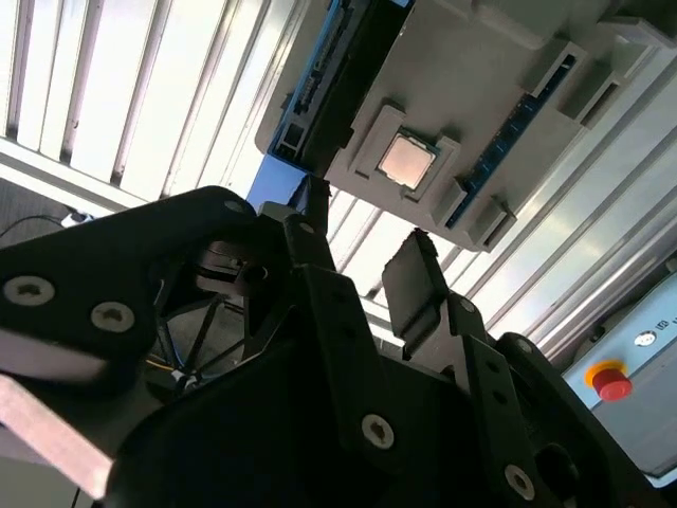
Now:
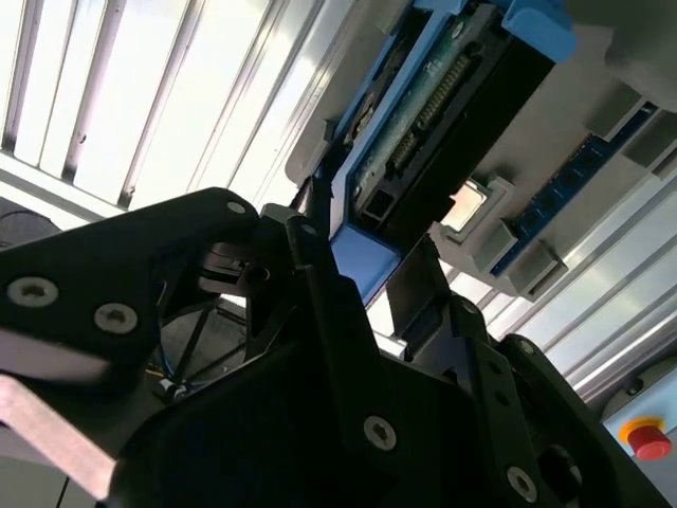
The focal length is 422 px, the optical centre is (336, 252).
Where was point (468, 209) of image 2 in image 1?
[419, 168]
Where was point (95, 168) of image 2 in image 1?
[89, 151]
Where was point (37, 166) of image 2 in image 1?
[38, 151]
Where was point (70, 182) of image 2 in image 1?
[67, 164]
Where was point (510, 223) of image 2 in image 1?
[462, 180]
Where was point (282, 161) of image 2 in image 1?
[252, 135]
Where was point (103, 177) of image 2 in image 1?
[95, 158]
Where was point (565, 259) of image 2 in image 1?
[521, 210]
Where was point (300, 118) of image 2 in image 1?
[266, 94]
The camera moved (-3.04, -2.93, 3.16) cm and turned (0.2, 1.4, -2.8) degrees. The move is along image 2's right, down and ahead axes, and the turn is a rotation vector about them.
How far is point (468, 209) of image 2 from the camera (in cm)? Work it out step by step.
Match in image 1: (419, 168)
Lens distortion: small
Without the rotation = (419, 168) rotated by (-0.2, -1.4, 2.8) degrees = (412, 174)
Shift in x = 412 - 468 = -56 px
Pixels from centre = 412 - 336 = 76 px
Depth = (focal length * move right - pixels from centre * move ahead) / shift = (422 * (-3.04) - 76 * 3.16) / (-56) = (-1282.88 - 240.16) / (-56) = -1523.04 / (-56) = 27.2 cm
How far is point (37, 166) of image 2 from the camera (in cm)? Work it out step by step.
Match in image 1: (38, 151)
Lens distortion: small
Without the rotation = (38, 151) rotated by (-0.2, -1.4, 2.8) degrees = (28, 136)
Shift in y = 136 - 166 = -30 px
Pixels from centre = 136 - 252 = -116 px
Depth = (focal length * move down - pixels from centre * move ahead) / shift = (422 * (-2.93) - (-116) * 3.16) / (-30) = (-1236.46 - (-366.56)) / (-30) = -869.9 / (-30) = 29.0 cm
